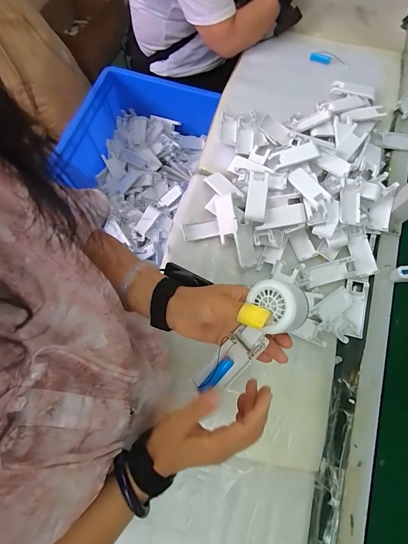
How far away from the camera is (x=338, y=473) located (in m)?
0.48

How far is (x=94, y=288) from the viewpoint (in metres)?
0.31

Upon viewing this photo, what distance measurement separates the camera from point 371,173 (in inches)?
23.50

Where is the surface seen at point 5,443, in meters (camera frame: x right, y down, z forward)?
(-0.138, 0.119, 0.211)

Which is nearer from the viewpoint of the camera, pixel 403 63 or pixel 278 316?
pixel 278 316

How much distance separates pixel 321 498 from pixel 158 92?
991mm

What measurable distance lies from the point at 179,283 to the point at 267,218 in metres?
0.28

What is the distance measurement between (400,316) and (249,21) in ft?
2.51

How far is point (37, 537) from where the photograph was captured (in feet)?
0.75

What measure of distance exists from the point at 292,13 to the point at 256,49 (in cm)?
11.3

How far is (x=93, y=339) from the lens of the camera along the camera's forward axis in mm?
282

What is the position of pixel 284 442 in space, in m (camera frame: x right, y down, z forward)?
(0.135, 0.285, 0.497)

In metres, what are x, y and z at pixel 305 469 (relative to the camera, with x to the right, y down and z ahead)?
(0.164, 0.316, 0.475)

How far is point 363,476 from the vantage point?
479 mm

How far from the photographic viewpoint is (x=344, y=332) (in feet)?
1.75

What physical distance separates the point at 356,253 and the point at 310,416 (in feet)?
1.03

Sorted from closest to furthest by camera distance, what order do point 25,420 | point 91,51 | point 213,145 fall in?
point 25,420, point 213,145, point 91,51

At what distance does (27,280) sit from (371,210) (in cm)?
60.4

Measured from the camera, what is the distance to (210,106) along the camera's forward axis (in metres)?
0.80

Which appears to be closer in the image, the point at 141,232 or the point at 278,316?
the point at 278,316

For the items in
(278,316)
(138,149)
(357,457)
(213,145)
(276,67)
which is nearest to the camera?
(278,316)

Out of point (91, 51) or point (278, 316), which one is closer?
point (278, 316)

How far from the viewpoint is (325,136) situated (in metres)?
0.63
